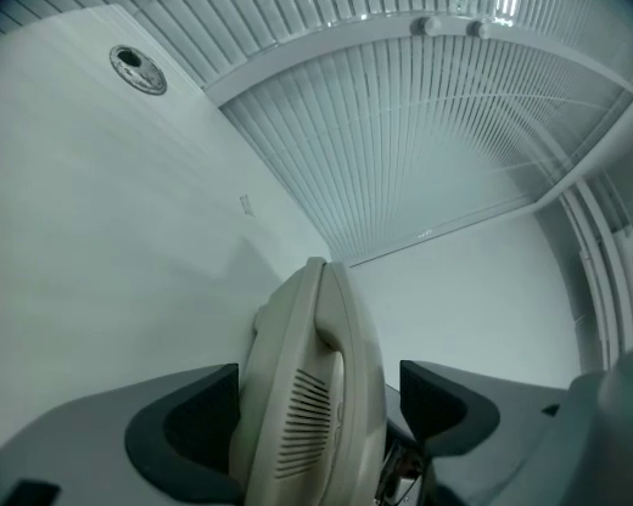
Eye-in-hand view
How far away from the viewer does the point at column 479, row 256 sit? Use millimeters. roughly 986 mm
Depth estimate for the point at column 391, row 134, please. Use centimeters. roughly 36.2 cm
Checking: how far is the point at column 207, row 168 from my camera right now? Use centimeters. roughly 16.4 cm
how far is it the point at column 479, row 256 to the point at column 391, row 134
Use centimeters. roughly 114.5 cm
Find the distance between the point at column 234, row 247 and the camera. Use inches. roughly 6.5 in
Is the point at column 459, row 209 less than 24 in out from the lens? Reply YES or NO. NO
